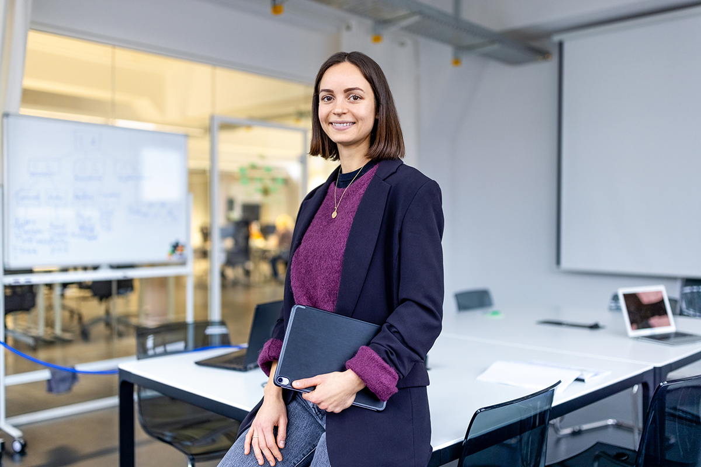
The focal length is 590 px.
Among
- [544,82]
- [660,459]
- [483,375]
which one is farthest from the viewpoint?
[544,82]

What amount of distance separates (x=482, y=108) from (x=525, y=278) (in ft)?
6.73

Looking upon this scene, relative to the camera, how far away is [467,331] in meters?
3.24

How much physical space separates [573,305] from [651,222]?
121 centimetres

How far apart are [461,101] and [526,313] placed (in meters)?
3.66

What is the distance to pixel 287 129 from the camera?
19.3 ft

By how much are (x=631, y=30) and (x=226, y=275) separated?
4.46m

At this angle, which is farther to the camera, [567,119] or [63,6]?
[567,119]

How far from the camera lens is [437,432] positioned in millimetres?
1607

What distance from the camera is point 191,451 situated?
7.54ft

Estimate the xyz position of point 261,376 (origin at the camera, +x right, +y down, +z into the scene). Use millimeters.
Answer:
(-323, 523, 2170)

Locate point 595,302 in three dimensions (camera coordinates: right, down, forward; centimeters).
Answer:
(252, 70, 611)

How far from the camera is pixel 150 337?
271 centimetres

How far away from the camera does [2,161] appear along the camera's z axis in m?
3.81

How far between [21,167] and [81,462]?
189 centimetres

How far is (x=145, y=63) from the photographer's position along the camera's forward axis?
480cm

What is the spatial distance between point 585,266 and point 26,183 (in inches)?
198

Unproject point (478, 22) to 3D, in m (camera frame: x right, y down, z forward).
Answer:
(1.36, -2.24, 6.30)

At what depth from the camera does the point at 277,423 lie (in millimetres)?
1448

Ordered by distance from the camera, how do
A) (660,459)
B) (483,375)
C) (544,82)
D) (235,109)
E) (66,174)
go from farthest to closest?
1. (544,82)
2. (235,109)
3. (66,174)
4. (483,375)
5. (660,459)

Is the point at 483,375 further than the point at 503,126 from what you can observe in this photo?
No

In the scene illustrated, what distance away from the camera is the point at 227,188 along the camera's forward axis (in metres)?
5.52
